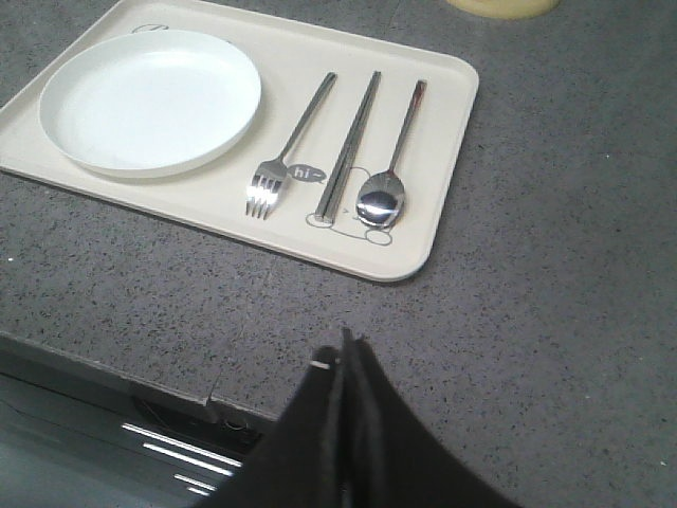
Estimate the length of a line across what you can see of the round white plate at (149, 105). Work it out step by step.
Actual span ~ 18.1 cm
Opposite edges: (39, 118), (260, 90)
Apparent span = sqrt((260 - 39)**2 + (118 - 90)**2) = 223 px
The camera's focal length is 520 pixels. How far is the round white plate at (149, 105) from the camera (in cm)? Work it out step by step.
Depth = focal length * actual span / apparent span = 520 * 18.1 / 223 = 42.2 cm
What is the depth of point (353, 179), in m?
0.420
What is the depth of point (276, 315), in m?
0.348
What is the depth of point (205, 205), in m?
0.399
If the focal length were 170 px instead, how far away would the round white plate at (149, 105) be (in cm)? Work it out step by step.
Depth = focal length * actual span / apparent span = 170 * 18.1 / 223 = 13.8 cm
